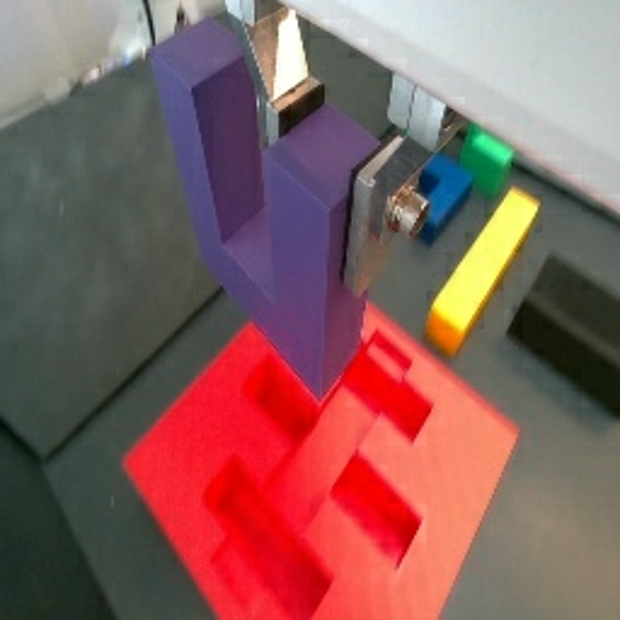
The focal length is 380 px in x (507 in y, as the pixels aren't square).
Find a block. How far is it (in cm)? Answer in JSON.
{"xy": [461, 301], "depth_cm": 39.8}
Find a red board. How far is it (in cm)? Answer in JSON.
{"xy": [371, 497], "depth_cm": 33.0}
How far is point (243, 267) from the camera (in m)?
0.19
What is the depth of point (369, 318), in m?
0.37
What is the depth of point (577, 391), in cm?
38.8
